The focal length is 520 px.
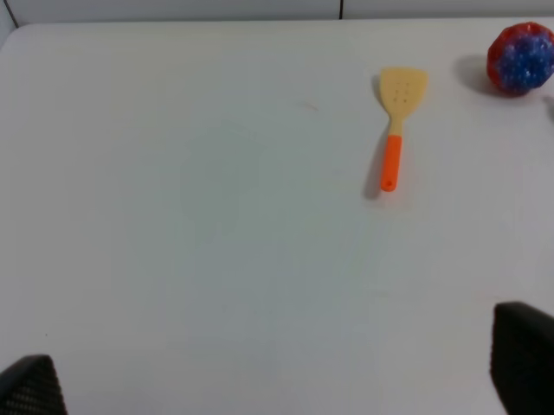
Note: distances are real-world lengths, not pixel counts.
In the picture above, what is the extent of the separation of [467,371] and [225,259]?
6.90 inches

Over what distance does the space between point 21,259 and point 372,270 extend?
0.838ft

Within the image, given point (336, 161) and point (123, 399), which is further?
point (336, 161)

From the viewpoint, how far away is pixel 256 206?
1.362 feet

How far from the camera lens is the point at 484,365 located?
323 mm

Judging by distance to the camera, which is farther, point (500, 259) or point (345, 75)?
point (345, 75)

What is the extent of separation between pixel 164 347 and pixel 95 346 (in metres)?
0.045

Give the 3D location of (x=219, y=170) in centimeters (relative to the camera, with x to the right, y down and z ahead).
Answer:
(-4.8, -2.8, 44.2)

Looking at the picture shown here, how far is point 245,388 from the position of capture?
1.046ft

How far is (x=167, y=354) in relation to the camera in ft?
1.102

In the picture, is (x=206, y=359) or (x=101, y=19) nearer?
(x=206, y=359)

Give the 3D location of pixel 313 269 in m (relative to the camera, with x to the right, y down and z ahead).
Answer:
(0.027, 0.046, 0.374)

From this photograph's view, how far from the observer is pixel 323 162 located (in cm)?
44.5

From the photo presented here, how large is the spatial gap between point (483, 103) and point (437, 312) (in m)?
0.234

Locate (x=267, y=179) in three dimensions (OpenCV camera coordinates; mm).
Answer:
(-7, -21, 434)

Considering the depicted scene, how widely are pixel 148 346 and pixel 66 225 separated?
0.426 feet

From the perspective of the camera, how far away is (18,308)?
36.3cm

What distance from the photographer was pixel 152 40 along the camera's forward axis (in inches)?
22.69

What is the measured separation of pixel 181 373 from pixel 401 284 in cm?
15.7

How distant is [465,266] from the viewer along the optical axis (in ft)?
1.221

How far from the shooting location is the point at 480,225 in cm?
39.7
